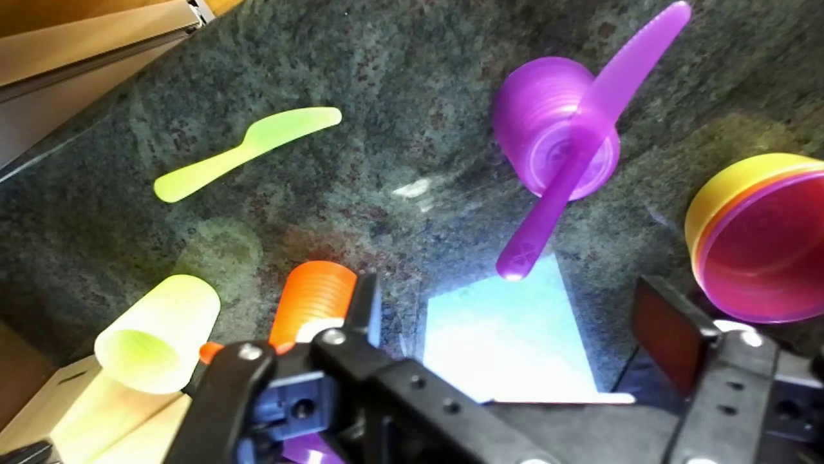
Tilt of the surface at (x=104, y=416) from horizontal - 90 deg
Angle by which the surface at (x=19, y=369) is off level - 87 deg
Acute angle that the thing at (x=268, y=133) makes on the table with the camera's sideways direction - 26 deg
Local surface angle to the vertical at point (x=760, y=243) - 77 deg
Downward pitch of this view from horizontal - 57 deg
